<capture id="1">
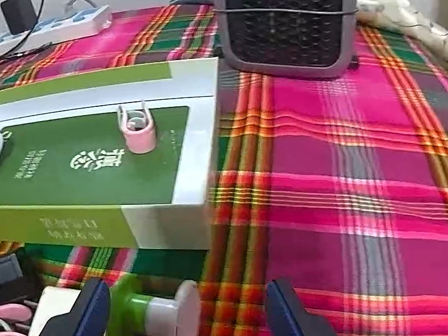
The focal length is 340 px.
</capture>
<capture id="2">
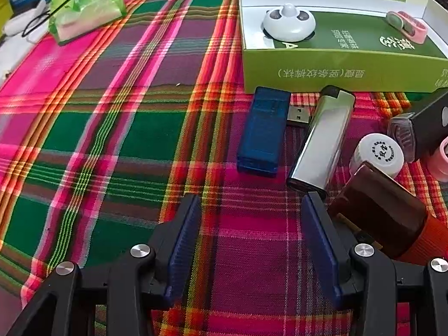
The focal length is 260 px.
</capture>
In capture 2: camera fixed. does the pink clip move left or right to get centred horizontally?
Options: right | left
left
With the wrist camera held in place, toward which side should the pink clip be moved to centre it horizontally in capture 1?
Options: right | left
right
